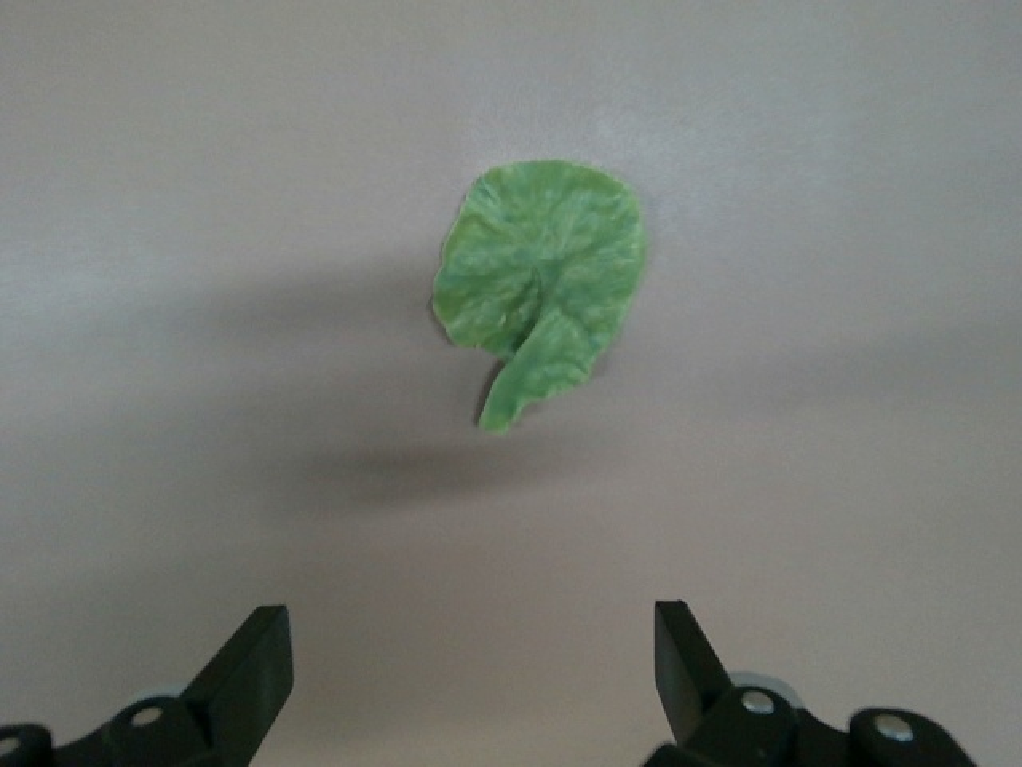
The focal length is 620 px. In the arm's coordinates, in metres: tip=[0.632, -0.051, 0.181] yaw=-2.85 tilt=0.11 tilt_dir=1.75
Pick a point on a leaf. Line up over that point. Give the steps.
Leaf: at (545, 248)
Where the gripper would land: (495, 419)
Error right in the image ~ 0.029 m
Error up in the image ~ 0.093 m
Image right, in the arm's axes = (cos(yaw), sin(yaw)) = (cos(-2.85), sin(-2.85)) = (-0.958, -0.287)
Image up, in the arm's axes = (-sin(yaw), cos(yaw)) = (0.287, -0.958)
Move = error right * image right + error up * image up = 0.029 * (-0.958, -0.287) + 0.093 * (0.287, -0.958) = (-0.001, -0.097) m
Goal = tip + move = (0.632, -0.051) + (-0.001, -0.097) = (0.631, -0.148) m
Length of the move = sqrt((-0.001)**2 + (-0.097)**2) = 0.097 m
Lined up already (within 0.02 m)? 0.097 >= 0.02, so no
